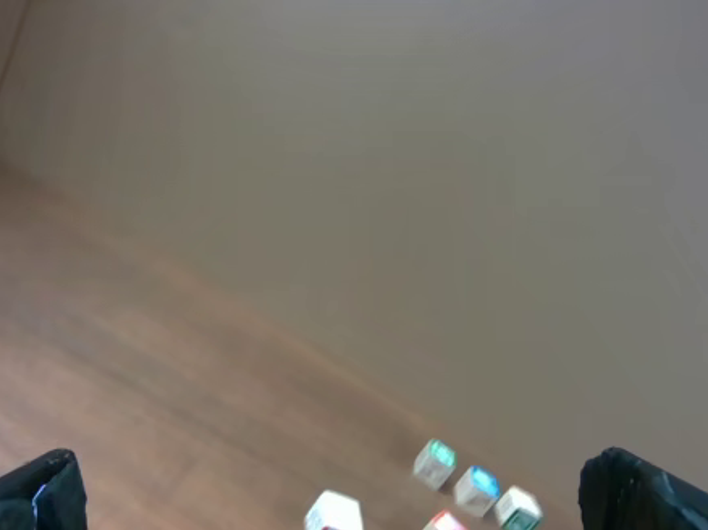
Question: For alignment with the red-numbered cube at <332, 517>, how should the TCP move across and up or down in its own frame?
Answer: left: 0.8 centimeters, then down: 23.3 centimeters

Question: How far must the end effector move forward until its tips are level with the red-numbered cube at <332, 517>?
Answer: about 19.0 centimeters

